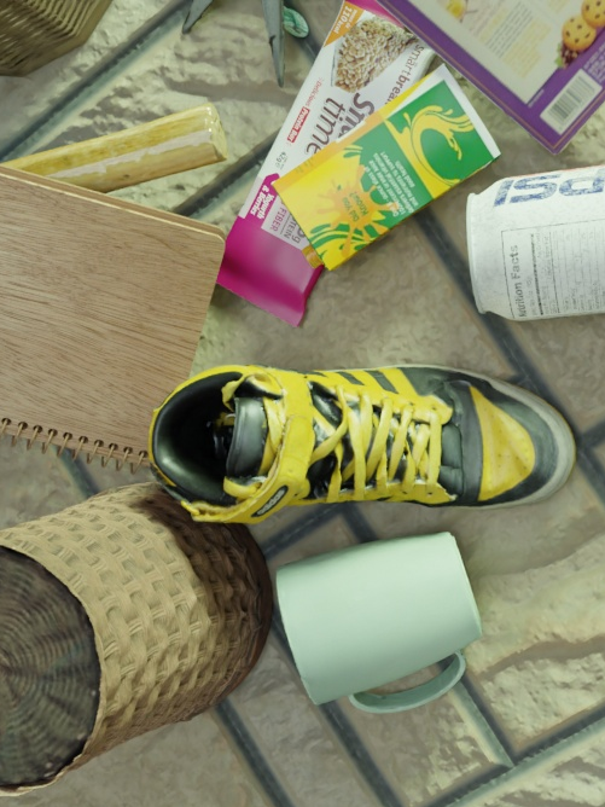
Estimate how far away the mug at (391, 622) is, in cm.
64.3
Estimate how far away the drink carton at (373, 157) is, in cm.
63.2
